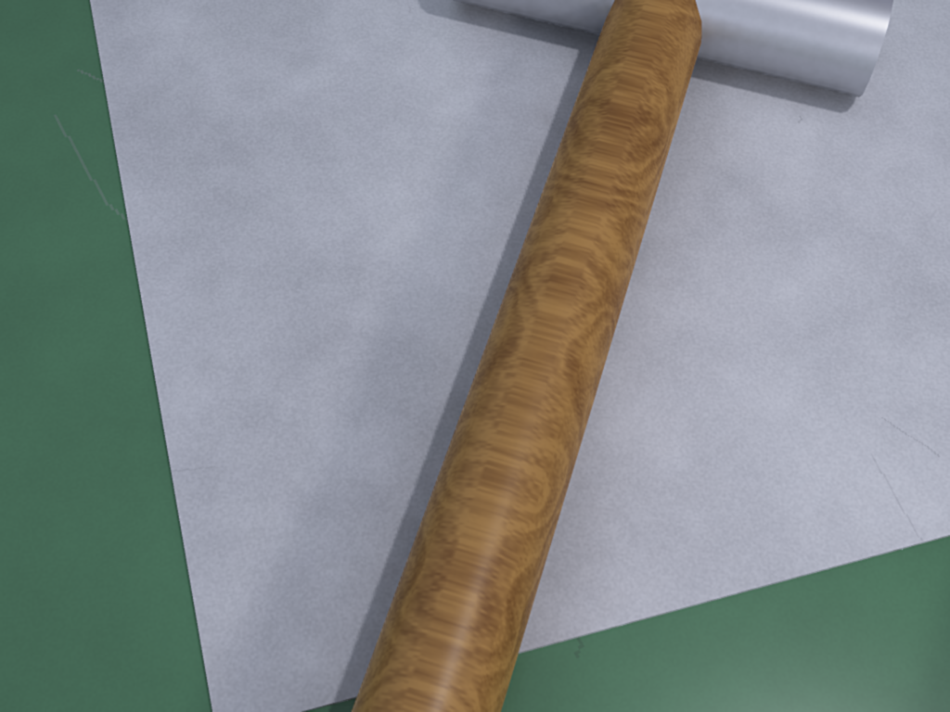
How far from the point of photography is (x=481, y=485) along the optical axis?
223 millimetres

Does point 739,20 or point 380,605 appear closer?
point 380,605

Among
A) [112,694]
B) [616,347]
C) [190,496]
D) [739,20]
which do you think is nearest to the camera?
[112,694]

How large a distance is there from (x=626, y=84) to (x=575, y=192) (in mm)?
35

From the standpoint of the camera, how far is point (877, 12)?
29.4cm

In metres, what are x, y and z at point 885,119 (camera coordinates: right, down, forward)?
(0.106, -0.061, 0.311)

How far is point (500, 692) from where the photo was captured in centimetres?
21.1

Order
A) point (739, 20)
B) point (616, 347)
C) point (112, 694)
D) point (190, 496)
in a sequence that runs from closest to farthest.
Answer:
point (112, 694)
point (190, 496)
point (616, 347)
point (739, 20)

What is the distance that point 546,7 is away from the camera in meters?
0.312

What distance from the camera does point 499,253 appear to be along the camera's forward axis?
0.932 ft

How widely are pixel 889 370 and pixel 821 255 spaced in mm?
34

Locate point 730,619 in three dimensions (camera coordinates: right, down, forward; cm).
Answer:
(5.0, 5.2, 23.8)

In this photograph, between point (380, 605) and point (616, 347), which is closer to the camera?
point (380, 605)

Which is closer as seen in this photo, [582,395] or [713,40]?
[582,395]

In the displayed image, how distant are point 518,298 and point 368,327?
40 mm

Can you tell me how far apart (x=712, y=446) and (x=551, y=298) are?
1.90 inches

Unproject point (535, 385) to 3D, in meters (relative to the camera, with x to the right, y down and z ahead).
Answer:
(0.012, 0.006, 0.235)

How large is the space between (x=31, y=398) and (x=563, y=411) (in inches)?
4.56

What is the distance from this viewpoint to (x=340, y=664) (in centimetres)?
23.0

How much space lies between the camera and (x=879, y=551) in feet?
0.807

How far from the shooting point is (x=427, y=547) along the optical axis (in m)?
0.220

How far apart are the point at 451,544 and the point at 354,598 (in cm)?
3.1

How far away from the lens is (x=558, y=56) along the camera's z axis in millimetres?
320
